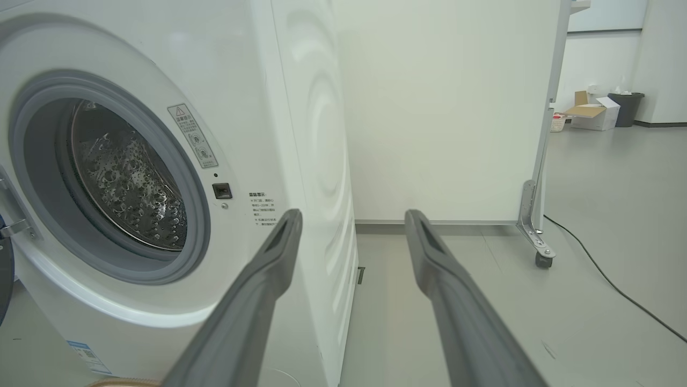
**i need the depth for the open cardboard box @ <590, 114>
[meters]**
2.987

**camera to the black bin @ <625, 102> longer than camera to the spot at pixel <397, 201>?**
Yep

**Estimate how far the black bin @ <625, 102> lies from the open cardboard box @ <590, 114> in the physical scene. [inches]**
13.7

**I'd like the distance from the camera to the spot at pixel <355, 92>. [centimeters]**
88.3

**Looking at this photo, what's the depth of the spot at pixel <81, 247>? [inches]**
17.7

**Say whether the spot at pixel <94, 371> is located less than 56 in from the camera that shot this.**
Yep

